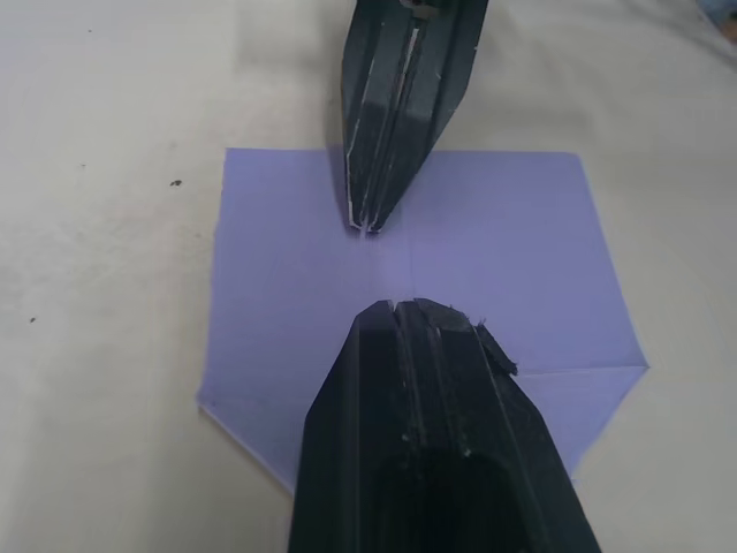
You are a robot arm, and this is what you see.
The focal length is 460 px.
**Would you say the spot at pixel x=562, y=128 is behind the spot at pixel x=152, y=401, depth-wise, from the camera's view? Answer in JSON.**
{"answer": true}

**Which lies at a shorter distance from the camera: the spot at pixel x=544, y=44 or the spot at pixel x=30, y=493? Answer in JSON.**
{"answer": "spot at pixel x=30, y=493"}

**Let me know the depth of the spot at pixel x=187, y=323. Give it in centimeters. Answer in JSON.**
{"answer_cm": 9.4}

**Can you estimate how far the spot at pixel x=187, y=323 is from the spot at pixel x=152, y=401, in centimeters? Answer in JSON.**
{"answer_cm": 1.7}

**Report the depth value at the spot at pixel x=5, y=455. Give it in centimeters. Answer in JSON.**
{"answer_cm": 8.1}

